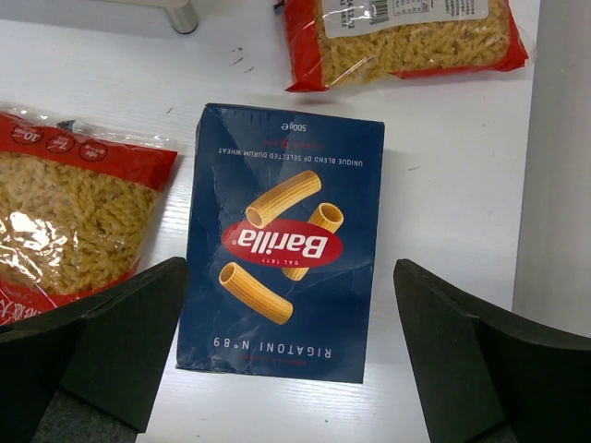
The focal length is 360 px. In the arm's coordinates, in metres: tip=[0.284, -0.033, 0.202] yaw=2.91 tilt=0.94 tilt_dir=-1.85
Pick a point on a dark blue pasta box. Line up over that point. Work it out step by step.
Dark blue pasta box: pixel (282, 248)
Spot straight below the gripper: (288, 256)
Error right in the image: about -0.004 m
Error up in the image: about 0.005 m
Image right, in the arm's axes = (cos(yaw), sin(yaw)) = (cos(2.91), sin(2.91)) = (-0.973, 0.230)
Image up, in the arm's axes = (-sin(yaw), cos(yaw)) = (-0.230, -0.973)
Move = error right * image right + error up * image up = -0.004 * (-0.973, 0.230) + 0.005 * (-0.230, -0.973) = (0.003, -0.006) m
Goal = tip + move = (0.284, -0.033) + (0.003, -0.006) = (0.287, -0.039) m
Distance to move = sqrt(0.003^2 + (-0.006)^2) = 0.007 m
Lined up before moving (within 0.02 m)? 0.007 < 0.02, so yes
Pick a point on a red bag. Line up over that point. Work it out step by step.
Red bag: pixel (421, 37)
Spot straight below the gripper: (288, 256)
Error right in the image: about 0.114 m
Error up in the image: about 0.185 m
Image right, in the arm's axes = (cos(yaw), sin(yaw)) = (cos(2.91), sin(2.91)) = (-0.973, 0.230)
Image up, in the arm's axes = (-sin(yaw), cos(yaw)) = (-0.230, -0.973)
Move = error right * image right + error up * image up = 0.114 * (-0.973, 0.230) + 0.185 * (-0.230, -0.973) = (-0.153, -0.154) m
Goal = tip + move = (0.284, -0.033) + (-0.153, -0.154) = (0.131, -0.187) m
Distance to move = sqrt((-0.153)^2 + (-0.154)^2) = 0.217 m
Lined up before moving (within 0.02 m)? 0.217 >= 0.02, so no
